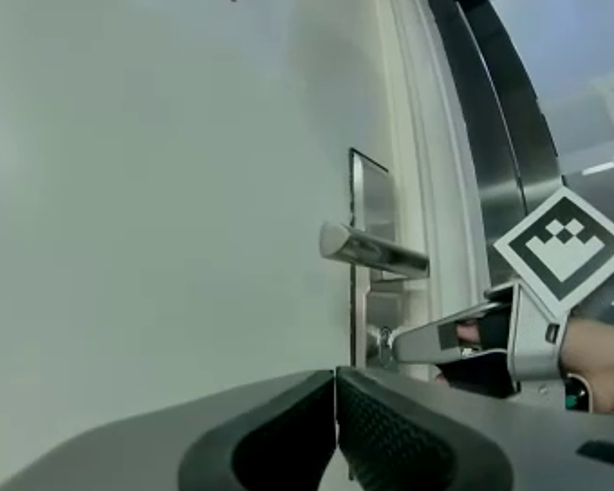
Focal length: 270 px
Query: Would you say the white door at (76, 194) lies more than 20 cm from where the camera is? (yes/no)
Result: No
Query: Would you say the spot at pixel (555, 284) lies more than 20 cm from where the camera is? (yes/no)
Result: No
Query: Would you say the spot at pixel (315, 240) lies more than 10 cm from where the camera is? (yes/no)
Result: Yes
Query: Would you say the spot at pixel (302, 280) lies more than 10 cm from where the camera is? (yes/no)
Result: Yes
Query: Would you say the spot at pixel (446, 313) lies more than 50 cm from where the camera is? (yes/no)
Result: No
